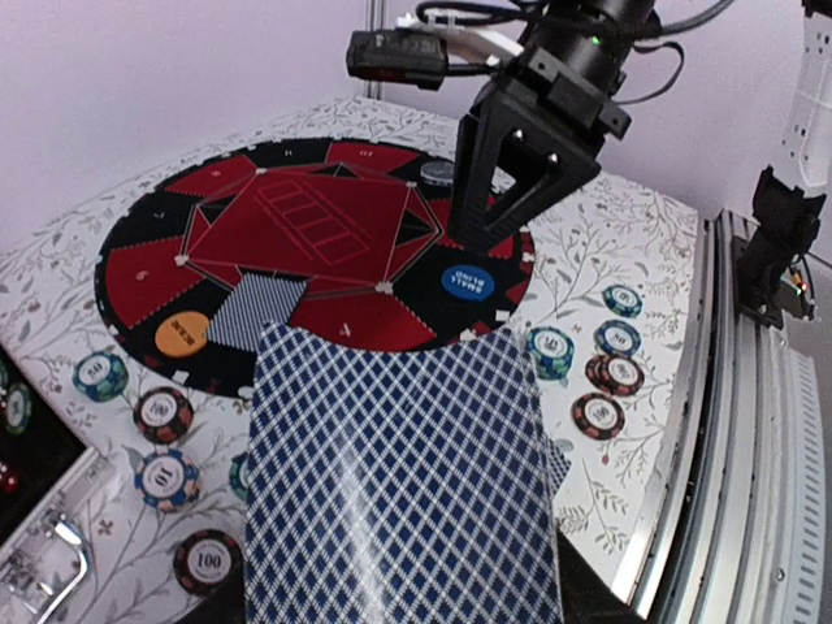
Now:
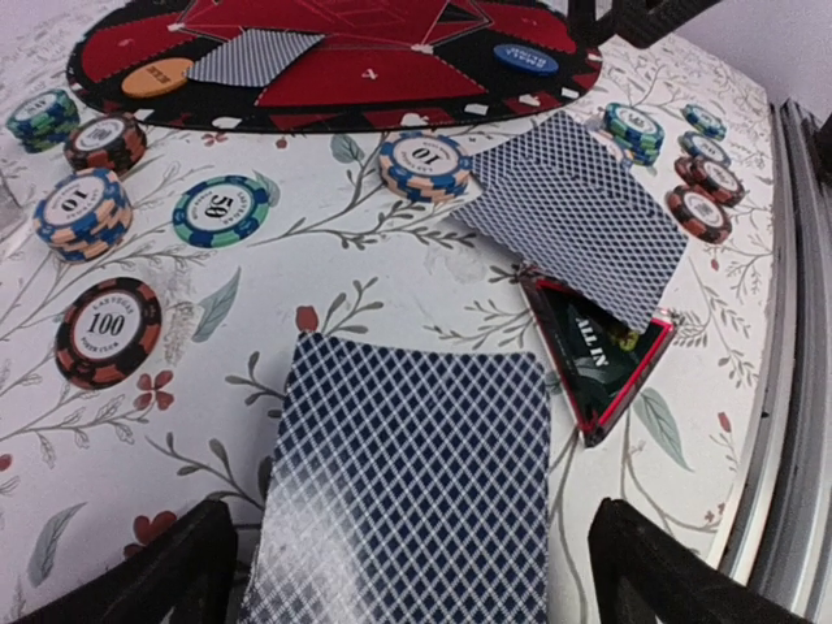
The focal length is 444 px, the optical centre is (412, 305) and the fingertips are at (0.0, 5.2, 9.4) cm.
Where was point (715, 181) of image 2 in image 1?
[616, 380]
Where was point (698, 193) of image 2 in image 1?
[599, 396]
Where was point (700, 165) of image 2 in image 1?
[605, 368]
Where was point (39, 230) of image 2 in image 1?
[145, 499]
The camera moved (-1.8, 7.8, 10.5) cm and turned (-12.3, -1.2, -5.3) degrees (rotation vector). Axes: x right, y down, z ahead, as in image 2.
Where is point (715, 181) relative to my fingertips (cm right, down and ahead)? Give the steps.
Same point in image 1: (616, 380)
Lens distortion: too large to triangulate
Estimated depth ≈ 21.5 cm
Right of the camera ≈ 18.1 cm
Down from the camera ≈ -7.4 cm
From the fingertips = (right, down, depth) - fingertips = (18.1, -7.4, 21.5) - (0.0, 5.2, 9.4) = (18.1, -12.6, 12.1) cm
Between the fingers? no
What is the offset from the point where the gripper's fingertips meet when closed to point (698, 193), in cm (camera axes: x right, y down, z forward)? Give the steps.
Same point in image 1: (599, 396)
Lens distortion: too large to triangulate
Estimated depth ≈ 20.7 cm
Right of the camera ≈ 16.0 cm
Down from the camera ≈ -6.3 cm
From the fingertips = (right, down, depth) - fingertips = (16.0, -6.3, 20.7) - (0.0, 5.2, 9.4) = (16.0, -11.5, 11.3) cm
Between the fingers? no
